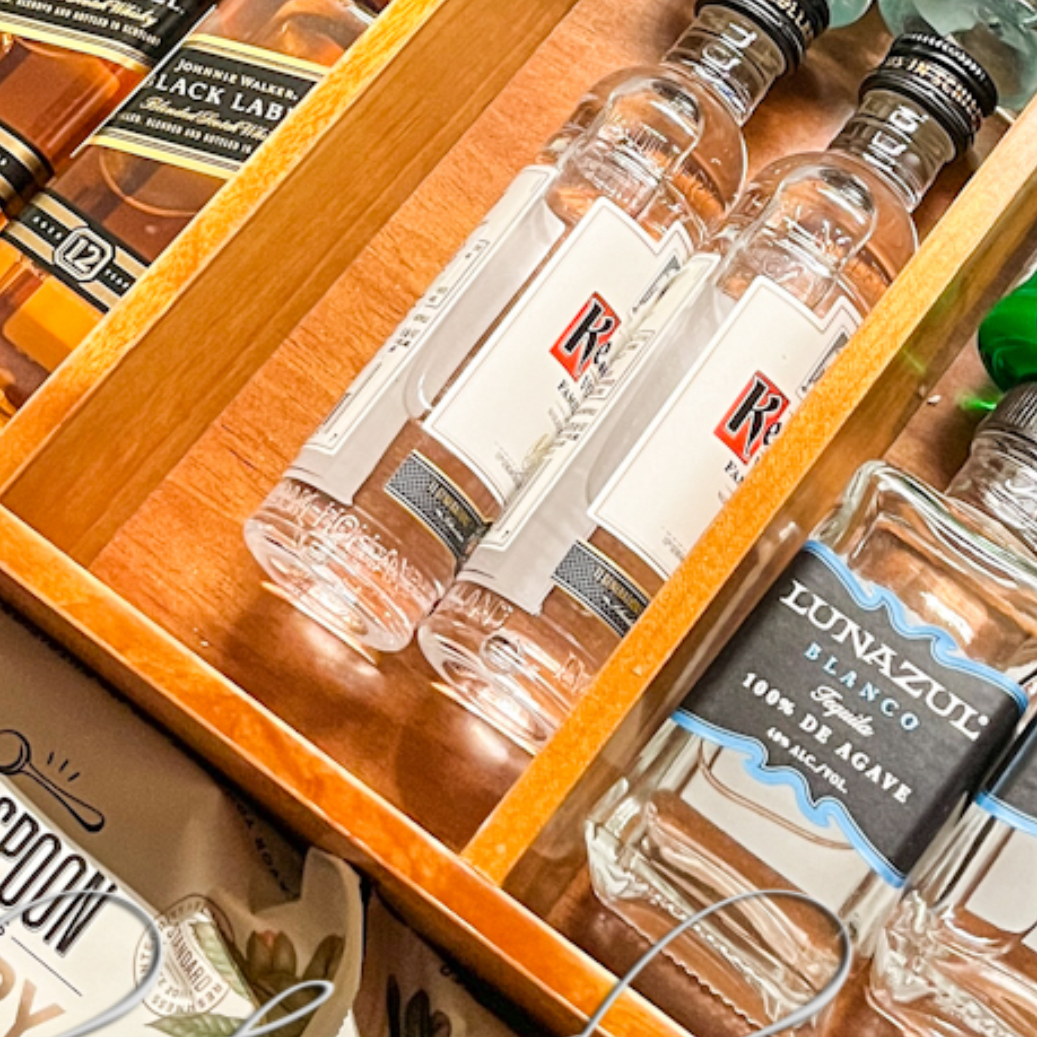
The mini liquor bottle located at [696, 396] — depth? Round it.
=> Around 51 cm.
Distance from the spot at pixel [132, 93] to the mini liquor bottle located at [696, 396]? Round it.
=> About 11 cm.
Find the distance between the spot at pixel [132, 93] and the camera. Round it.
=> It's about 54 cm away.
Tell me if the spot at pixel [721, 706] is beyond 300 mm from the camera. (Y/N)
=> Y.
